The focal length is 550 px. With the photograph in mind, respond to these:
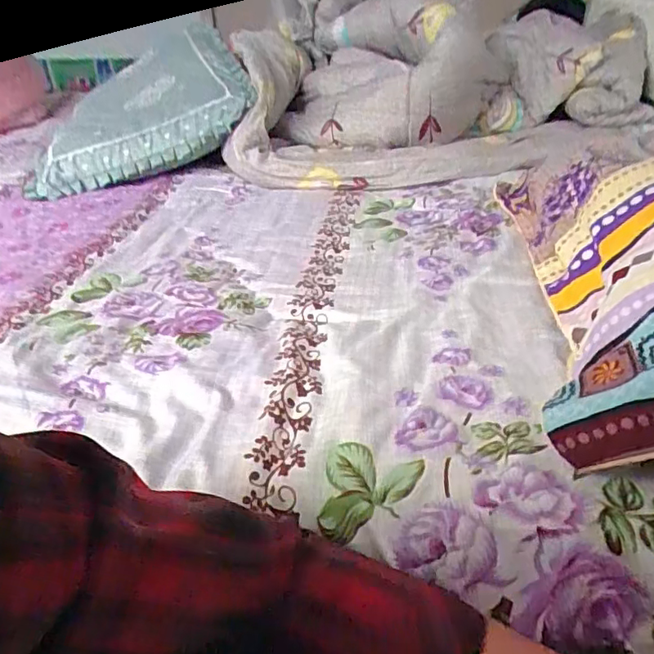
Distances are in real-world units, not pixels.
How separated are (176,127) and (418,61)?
1.751ft

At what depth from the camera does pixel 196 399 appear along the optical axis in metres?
0.48

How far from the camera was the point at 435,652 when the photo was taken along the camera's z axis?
0.30 meters

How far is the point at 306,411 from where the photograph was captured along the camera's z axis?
46.4cm

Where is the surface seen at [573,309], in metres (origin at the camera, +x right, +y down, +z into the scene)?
(0.239, -0.017, 0.538)

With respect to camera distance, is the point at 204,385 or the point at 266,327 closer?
the point at 204,385

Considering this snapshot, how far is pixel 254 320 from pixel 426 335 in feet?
0.62

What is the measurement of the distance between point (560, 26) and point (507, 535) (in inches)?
67.44

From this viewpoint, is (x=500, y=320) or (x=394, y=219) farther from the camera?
(x=394, y=219)

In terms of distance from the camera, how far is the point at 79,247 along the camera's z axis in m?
0.80

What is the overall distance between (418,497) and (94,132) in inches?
35.97

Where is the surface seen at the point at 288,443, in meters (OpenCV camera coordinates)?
(-0.031, 0.092, 0.439)

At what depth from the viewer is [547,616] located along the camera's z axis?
1.113 ft

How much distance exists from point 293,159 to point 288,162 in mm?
14

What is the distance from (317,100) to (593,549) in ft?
3.28

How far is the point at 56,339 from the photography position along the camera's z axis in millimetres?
579

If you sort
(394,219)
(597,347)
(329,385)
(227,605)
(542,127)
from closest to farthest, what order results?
(227,605) → (597,347) → (329,385) → (394,219) → (542,127)

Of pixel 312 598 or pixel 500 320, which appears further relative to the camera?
pixel 500 320

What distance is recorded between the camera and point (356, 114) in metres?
1.05

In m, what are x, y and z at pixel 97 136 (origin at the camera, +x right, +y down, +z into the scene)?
(-0.409, -0.339, 0.988)

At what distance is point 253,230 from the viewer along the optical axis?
2.784ft

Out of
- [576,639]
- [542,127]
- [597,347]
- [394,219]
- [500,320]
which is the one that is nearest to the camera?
[576,639]

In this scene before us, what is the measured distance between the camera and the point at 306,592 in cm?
30.3
